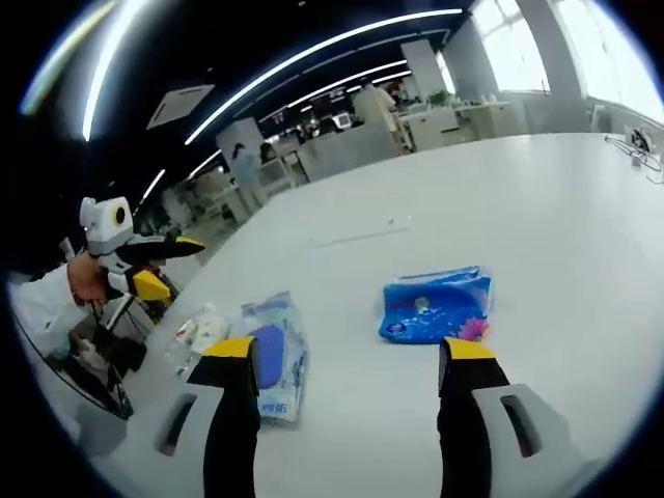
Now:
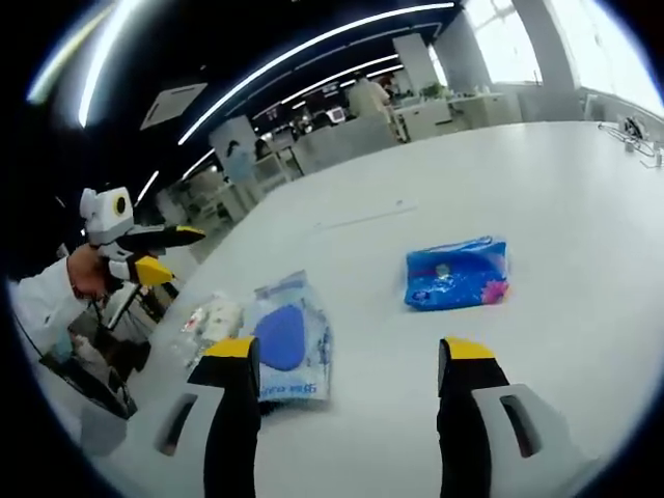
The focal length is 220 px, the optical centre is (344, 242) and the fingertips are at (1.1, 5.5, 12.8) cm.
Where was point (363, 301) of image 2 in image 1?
[341, 327]
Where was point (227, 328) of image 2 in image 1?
[214, 342]
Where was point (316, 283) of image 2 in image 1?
[300, 304]
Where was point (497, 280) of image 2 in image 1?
[477, 318]
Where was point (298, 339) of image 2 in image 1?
[277, 360]
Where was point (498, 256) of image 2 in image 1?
[481, 292]
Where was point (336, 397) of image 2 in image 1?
[307, 417]
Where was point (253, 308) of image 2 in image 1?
[239, 324]
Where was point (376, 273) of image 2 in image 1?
[357, 298]
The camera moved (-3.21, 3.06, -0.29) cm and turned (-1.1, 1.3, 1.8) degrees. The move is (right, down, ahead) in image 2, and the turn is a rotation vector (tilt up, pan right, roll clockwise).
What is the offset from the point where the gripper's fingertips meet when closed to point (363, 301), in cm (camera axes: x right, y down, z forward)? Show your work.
Match in image 1: (341, 327)
Lens distortion: small
Corrected for the turn = (341, 327) rotated by (1.1, -1.3, -1.8) degrees = (339, 322)
Disparity in x = 339 - 363 = -24 px
Pixels from centre = 339 - 344 = -5 px
Depth = (focal length × move right - pixels from centre × move ahead) / disparity = (220 × (-3.21) - (-5) × (-0.29)) / (-24) = (-706.2 - 1.45) / (-24) = -707.65 / (-24) = 29.5 cm
Right of the camera ≈ 2.7 cm
Down from the camera ≈ 8.2 cm
Offset = (right, down, depth) - fingertips = (2.7, 8.2, 29.5) - (1.1, 5.5, 12.8) = (1.6, 2.7, 16.7) cm
Between the fingers? no
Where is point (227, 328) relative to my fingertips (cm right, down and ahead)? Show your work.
Match in image 1: (214, 342)
Lens distortion: too large to triangulate
Depth by eye ≈ 28.7 cm
Right of the camera ≈ -18.0 cm
Down from the camera ≈ 13.4 cm
Offset = (right, down, depth) - fingertips = (-18.0, 13.4, 28.7) - (1.1, 5.5, 12.8) = (-19.1, 7.9, 15.9) cm
Between the fingers? no
